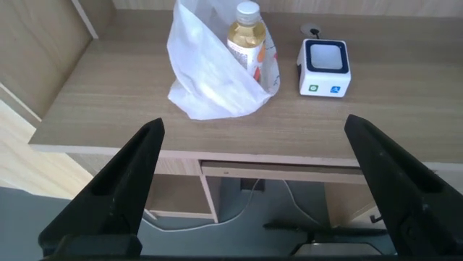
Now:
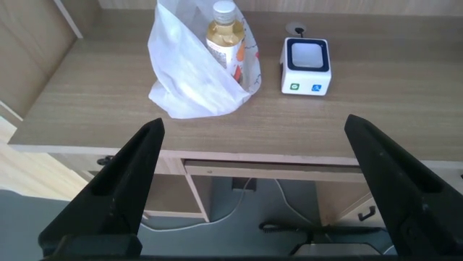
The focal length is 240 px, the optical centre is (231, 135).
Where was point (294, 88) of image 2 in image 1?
[313, 89]
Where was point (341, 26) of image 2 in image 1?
[356, 27]
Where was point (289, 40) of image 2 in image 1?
[307, 42]
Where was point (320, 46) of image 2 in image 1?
[338, 48]
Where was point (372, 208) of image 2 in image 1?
hidden
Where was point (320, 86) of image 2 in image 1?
[339, 88]
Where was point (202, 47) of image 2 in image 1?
[224, 48]
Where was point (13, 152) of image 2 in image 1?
[30, 152]
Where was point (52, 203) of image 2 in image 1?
[60, 202]
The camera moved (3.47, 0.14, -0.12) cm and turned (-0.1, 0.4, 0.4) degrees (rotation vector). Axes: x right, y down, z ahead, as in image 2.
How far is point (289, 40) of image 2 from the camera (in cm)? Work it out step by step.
Same point in image 1: (307, 42)
Lens distortion: small
With the camera's turn undone = (307, 42) rotated by (0.1, -0.4, -0.4) degrees = (305, 41)
Shift in x = 305 - 289 = 16 px
Pixels from centre = 305 - 231 = 74 px
Depth = (focal length * move right - pixels from centre * move ahead) / shift = (240 * 3.47 - 74 * (-0.12)) / 16 = (832.8 - (-8.88)) / 16 = 841.68 / 16 = 52.6 cm
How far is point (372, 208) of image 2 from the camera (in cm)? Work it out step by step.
Same point in image 1: hidden, so can't triangulate
Depth by eye: about 75.2 cm
